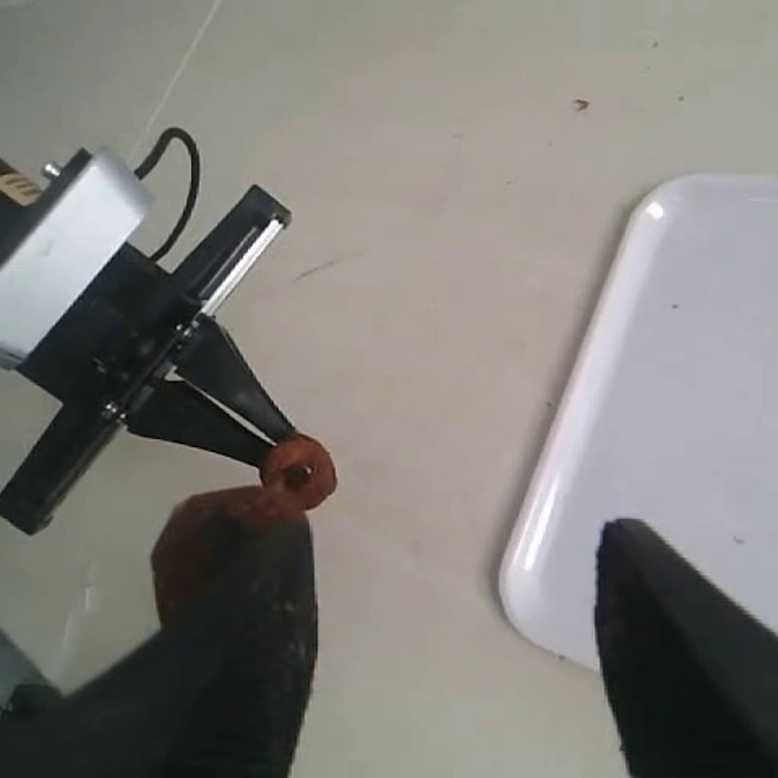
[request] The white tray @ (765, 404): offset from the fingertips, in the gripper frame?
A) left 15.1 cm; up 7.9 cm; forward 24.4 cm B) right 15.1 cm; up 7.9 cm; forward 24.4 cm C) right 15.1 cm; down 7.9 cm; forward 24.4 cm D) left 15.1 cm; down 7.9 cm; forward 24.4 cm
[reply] C)
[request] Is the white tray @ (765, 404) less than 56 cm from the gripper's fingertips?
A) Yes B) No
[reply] A)
